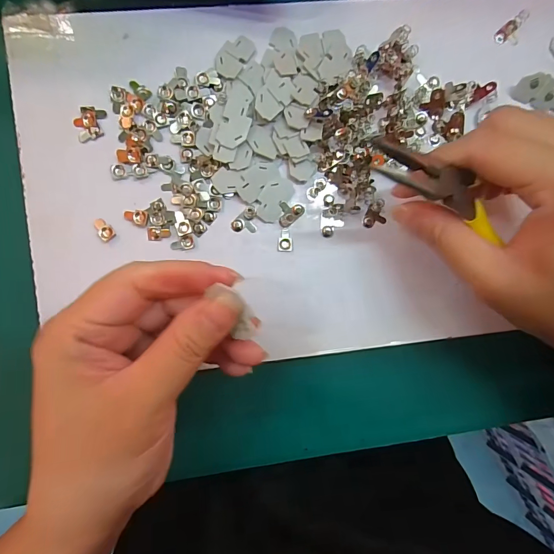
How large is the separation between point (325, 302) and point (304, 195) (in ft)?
0.211

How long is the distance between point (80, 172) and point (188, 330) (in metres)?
0.124

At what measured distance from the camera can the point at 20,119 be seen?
20.0cm

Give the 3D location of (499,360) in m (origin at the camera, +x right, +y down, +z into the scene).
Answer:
(0.154, 0.058, 0.256)

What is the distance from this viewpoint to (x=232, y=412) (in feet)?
0.753

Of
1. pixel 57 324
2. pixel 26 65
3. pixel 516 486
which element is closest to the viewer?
pixel 57 324

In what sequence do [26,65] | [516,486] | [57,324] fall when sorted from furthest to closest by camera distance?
[516,486]
[26,65]
[57,324]

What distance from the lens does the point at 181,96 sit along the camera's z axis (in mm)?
206

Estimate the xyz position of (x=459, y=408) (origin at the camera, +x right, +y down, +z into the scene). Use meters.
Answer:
(0.125, 0.091, 0.253)

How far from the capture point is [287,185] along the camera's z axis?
0.215 metres

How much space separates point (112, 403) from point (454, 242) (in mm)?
165

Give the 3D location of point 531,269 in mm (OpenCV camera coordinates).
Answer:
(108, -3, 160)

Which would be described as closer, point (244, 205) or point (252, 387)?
point (244, 205)

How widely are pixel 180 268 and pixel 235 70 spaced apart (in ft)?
0.426

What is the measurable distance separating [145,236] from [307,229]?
0.093 metres

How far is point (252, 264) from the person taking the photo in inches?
8.49

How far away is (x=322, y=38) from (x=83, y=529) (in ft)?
0.878

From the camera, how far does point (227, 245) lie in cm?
21.4

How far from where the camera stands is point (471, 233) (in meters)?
0.175

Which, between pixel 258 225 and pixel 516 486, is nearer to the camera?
pixel 258 225

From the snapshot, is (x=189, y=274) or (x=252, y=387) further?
(x=252, y=387)

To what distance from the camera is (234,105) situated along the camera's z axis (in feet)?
0.671

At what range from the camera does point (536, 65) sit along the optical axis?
229mm
